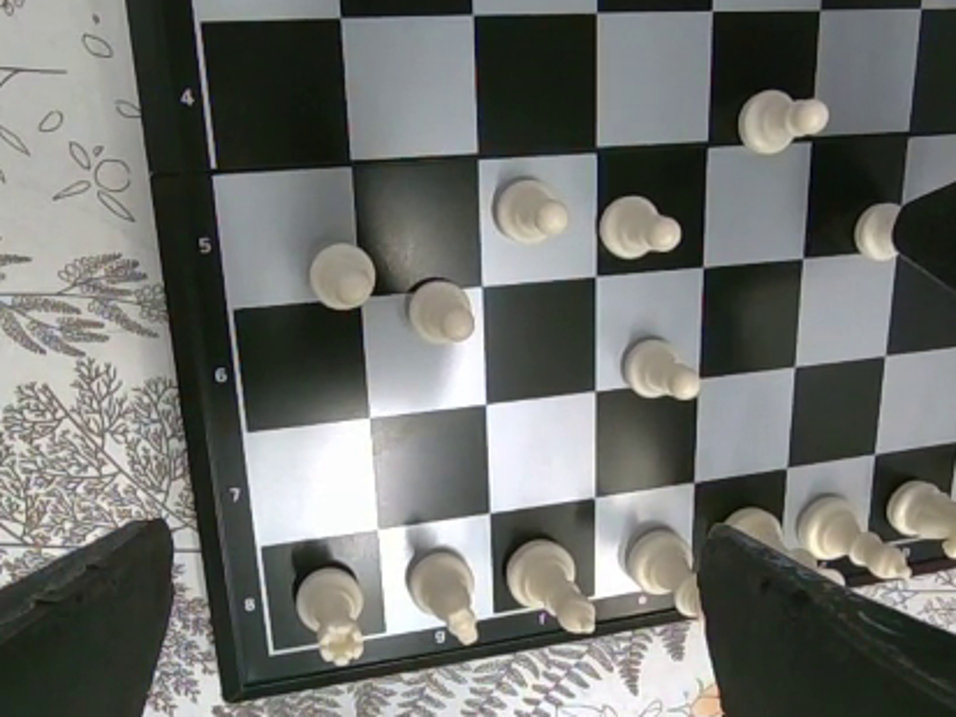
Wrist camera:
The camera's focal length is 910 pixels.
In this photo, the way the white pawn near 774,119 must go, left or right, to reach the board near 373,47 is left.
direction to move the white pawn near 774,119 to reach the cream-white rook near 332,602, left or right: left
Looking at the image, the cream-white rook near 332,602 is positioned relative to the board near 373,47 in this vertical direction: down.
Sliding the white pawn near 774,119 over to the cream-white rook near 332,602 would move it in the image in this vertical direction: down.
